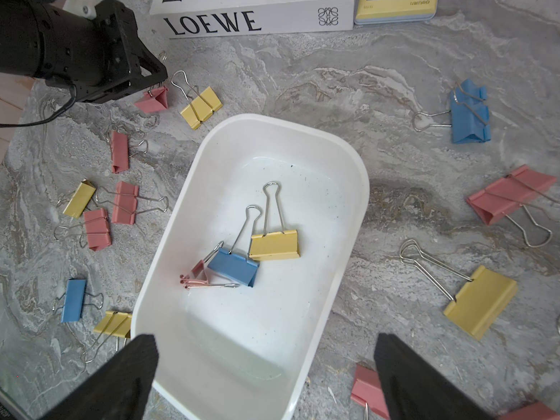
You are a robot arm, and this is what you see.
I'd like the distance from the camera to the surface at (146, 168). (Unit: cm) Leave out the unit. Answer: 32.9
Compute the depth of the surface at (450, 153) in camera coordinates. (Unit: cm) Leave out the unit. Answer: 24.1
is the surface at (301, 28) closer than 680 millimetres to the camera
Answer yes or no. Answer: yes
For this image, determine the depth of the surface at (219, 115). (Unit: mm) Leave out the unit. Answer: 314
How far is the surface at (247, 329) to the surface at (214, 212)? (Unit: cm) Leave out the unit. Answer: 12.5
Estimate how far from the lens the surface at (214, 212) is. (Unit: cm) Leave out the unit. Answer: 27.7
